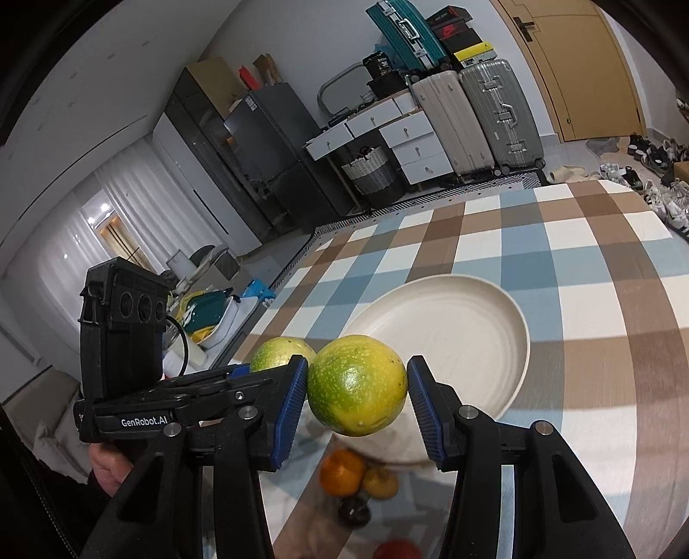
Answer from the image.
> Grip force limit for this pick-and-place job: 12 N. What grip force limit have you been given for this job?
12 N
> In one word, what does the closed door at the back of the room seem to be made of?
Wood
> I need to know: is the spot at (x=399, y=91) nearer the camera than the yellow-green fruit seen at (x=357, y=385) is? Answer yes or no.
No
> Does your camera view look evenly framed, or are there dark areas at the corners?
The image has dark, curved areas at some of its corners.
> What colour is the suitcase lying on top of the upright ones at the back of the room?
Teal
